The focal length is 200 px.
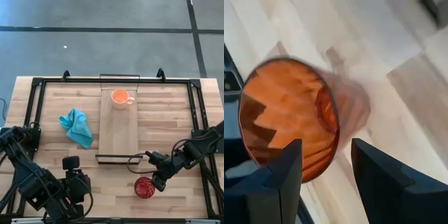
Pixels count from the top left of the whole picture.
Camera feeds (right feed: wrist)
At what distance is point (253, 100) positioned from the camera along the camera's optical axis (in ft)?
0.511

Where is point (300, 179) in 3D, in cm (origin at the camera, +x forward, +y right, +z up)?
(9.2, -1.6, -3.1)

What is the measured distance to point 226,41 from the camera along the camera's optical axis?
0.312m

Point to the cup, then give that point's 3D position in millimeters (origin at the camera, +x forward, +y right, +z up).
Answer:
(288, 118), at (199, -48, -7)

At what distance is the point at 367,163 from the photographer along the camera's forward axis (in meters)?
0.084

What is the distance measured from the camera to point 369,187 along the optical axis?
0.273 feet

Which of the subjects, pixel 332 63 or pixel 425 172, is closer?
pixel 425 172

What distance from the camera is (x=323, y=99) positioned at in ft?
0.780

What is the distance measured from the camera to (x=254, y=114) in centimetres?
16.0

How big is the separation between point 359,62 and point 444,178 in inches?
5.33

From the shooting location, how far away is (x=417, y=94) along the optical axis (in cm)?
19.7

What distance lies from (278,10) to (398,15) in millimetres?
154

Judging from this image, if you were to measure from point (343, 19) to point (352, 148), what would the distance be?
0.167 m

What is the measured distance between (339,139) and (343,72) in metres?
0.121

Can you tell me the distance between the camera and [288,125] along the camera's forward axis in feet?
0.649

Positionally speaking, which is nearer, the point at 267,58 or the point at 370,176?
the point at 370,176

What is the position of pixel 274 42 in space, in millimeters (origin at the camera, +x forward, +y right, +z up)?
(267, -84, 95)

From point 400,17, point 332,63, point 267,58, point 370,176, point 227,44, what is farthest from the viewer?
point 227,44
